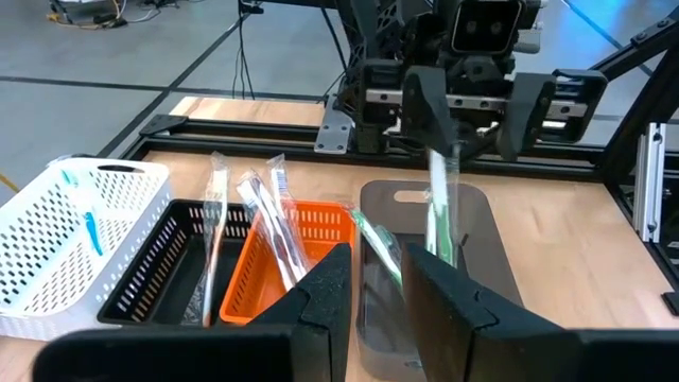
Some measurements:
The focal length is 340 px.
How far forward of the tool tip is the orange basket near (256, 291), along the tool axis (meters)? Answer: 0.212 m or so.
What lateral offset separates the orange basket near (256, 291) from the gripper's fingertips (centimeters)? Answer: About 10.3 cm to the left.
